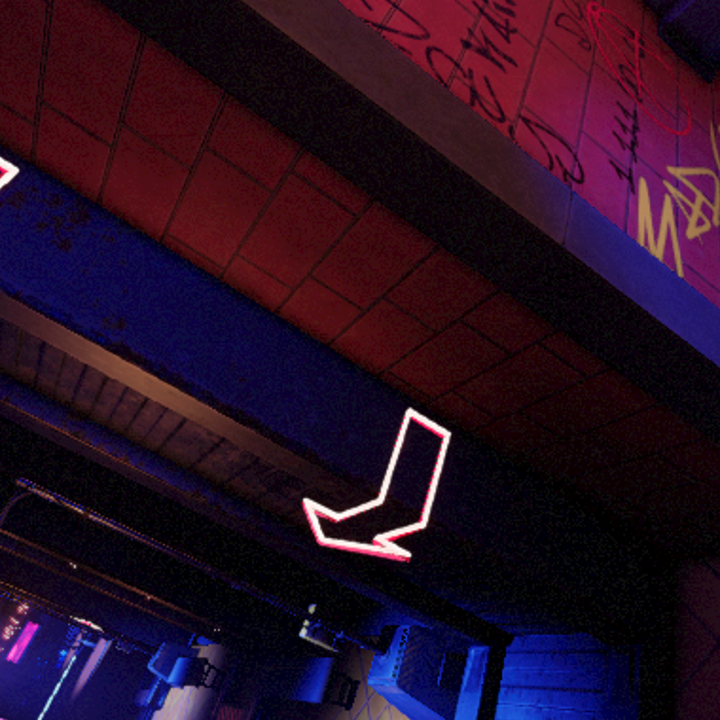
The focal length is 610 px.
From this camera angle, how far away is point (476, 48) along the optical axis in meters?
3.84

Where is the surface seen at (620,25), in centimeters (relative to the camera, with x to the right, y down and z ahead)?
(237, -303, 524)

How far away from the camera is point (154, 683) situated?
20.1 meters

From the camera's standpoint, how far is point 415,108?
300cm

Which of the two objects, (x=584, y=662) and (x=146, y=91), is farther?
(x=584, y=662)

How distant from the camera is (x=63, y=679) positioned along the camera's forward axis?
137 feet

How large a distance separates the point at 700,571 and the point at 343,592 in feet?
20.2

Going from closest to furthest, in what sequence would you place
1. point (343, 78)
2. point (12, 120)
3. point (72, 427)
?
point (343, 78)
point (12, 120)
point (72, 427)

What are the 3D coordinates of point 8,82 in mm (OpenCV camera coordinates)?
(-2176, -1736, 3818)

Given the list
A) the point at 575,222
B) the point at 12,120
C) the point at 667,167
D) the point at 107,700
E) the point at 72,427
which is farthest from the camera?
the point at 107,700

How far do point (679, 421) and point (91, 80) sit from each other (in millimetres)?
4486

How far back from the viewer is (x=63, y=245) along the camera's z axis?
4.26m

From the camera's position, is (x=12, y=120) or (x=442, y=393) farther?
(x=442, y=393)

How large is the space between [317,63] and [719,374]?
288cm

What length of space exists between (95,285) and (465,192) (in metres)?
2.66

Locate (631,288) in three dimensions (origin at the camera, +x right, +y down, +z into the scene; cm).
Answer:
(155, -41, 335)

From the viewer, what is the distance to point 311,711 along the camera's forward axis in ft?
35.7

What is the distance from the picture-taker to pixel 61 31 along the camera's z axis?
11.1ft

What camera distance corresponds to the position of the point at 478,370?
15.1 feet

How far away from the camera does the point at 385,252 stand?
3927mm

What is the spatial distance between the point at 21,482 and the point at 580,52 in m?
6.74

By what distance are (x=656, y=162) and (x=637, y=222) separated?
2.91 feet
